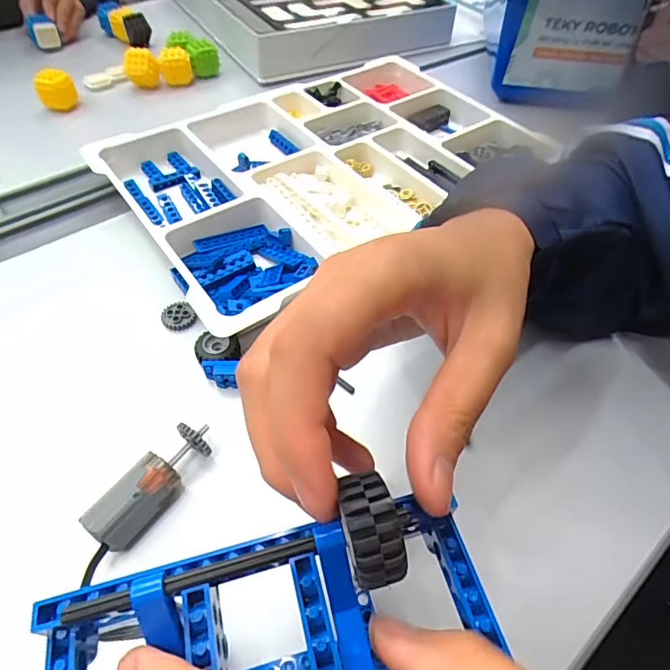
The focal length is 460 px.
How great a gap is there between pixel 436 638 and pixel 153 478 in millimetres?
173

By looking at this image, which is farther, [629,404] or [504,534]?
[629,404]

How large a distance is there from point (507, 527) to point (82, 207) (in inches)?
15.98

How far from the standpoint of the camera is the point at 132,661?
11.6 cm

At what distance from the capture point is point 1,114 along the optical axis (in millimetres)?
705

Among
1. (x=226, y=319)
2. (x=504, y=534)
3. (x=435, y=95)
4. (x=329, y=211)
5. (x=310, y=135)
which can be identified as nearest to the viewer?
(x=504, y=534)

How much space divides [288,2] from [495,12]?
1.020 ft

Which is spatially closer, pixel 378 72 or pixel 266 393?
pixel 266 393

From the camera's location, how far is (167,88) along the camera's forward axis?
550 mm

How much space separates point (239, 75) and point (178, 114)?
98 mm

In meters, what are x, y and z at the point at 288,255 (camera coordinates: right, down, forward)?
(-0.036, -0.062, 0.363)

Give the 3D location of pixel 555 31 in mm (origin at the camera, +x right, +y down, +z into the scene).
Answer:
(231, -318, 485)

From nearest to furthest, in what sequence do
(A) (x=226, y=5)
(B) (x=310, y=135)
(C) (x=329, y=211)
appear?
(C) (x=329, y=211), (B) (x=310, y=135), (A) (x=226, y=5)

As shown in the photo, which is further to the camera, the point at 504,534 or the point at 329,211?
the point at 329,211

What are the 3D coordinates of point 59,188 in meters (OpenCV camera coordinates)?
(-0.245, -0.131, 0.413)

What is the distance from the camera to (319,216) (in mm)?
392

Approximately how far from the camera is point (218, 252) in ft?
1.19

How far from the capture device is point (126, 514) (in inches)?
9.33

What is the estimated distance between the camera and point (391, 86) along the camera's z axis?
0.54m

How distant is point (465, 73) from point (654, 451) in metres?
0.54

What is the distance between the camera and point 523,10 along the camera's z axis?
1.580ft

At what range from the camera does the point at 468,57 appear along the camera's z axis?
631 millimetres
